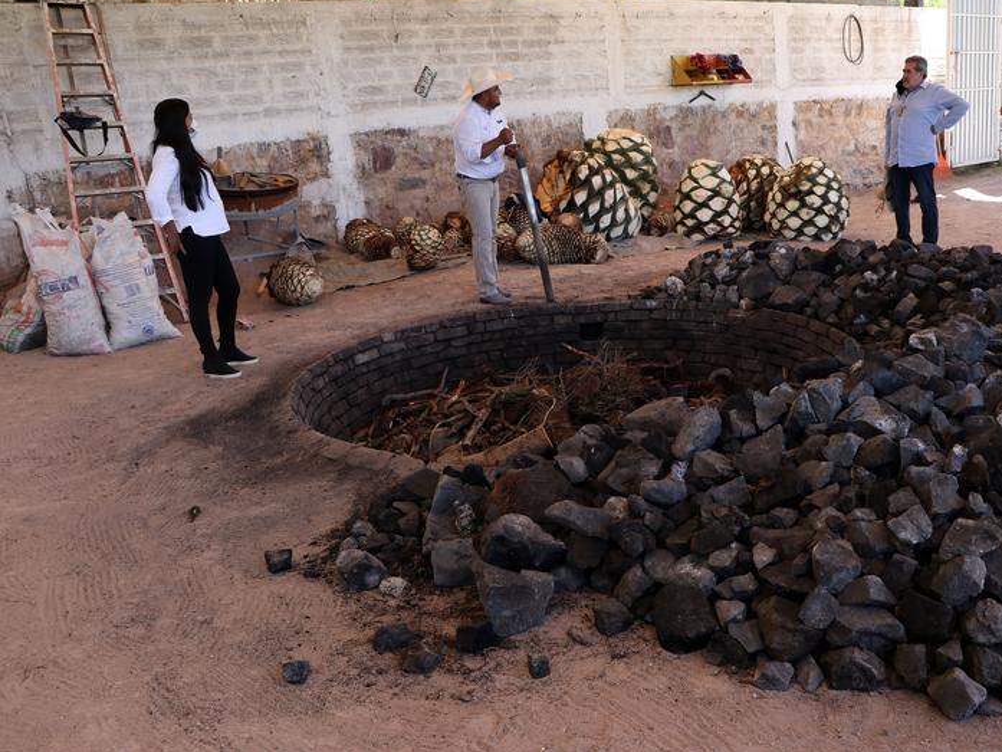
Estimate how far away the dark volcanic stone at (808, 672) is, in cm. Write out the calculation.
Opposite edges: (811, 656), (811, 693)
Real span ≈ 9.7 cm
Span in the image = 693 − 656 = 37 px
Focal length ≈ 950 px
Depth = focal length × real span / span in the image = 950 × 9.7 / 37 = 249.1 cm
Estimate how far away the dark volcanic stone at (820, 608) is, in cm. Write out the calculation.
Opposite edges: (831, 594), (804, 626)
Real span ≈ 11.3 cm
Span in the image = √((831 − 804)² + (626 − 594)²) = 42 px
Depth = focal length × real span / span in the image = 950 × 11.3 / 42 = 255.6 cm
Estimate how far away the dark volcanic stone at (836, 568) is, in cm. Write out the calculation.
Opposite edges: (835, 538), (835, 594)
Real span ≈ 15.4 cm
Span in the image = 594 − 538 = 56 px
Depth = focal length × real span / span in the image = 950 × 15.4 / 56 = 261.2 cm
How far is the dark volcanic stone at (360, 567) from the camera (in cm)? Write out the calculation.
Opposite edges: (335, 569), (387, 569)
Real span ≈ 16.5 cm
Span in the image = 387 − 335 = 52 px
Depth = focal length × real span / span in the image = 950 × 16.5 / 52 = 301.4 cm
